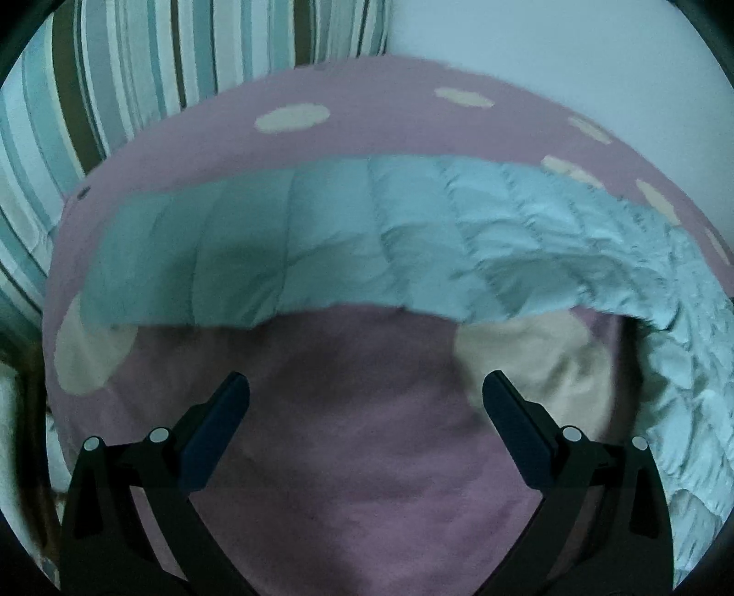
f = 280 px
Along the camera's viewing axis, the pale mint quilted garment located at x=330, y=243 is 14.8 cm out.
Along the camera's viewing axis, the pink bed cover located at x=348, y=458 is 10.4 cm out.
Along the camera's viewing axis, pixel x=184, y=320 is 12.4 cm out.
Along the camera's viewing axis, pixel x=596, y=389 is 11.5 cm out.
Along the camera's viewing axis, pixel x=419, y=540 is 8.4 cm out.
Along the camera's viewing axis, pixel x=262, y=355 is 12.5 cm out.
